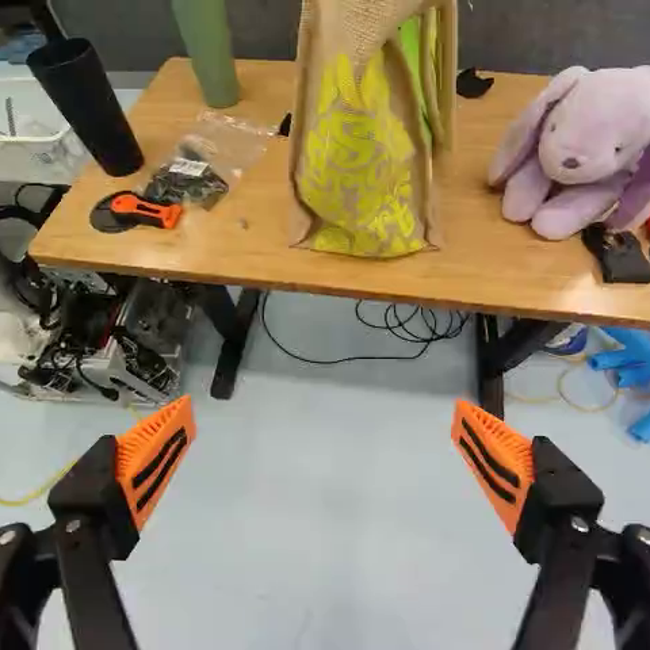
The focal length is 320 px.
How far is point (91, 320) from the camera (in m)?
0.783
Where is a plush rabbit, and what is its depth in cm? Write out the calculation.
Pixel: (595, 156)
Edges: (584, 66), (587, 225)
Apparent size = sqrt((587 - 584)^2 + (225 - 66)^2) = 159 px
Real size: about 18.8 cm
Distance = focal length * real size / apparent size = 320 * 18.8 / 159 = 37.8 cm
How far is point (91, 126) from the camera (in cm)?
47.0
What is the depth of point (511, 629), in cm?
80.8
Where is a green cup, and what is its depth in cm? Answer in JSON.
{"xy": [205, 53], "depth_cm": 55.3}
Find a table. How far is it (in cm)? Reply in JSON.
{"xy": [244, 249], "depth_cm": 46.8}
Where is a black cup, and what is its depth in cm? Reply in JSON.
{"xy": [85, 109], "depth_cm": 45.0}
